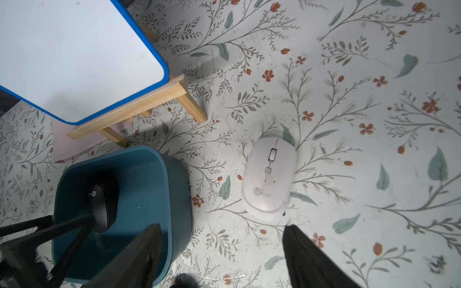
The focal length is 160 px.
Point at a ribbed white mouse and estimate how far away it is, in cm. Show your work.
Pixel: (269, 171)
Edge pixels: (244, 174), (291, 183)
Apparent size = √((291 − 244)² + (183 − 174)²) = 48 px
Actual size ≈ 5.7 cm
Depth = focal length × actual size / apparent size = 160 × 5.7 / 48 = 19.0 cm
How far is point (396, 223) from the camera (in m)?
0.167
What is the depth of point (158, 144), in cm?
30.2
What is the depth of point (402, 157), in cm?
17.3
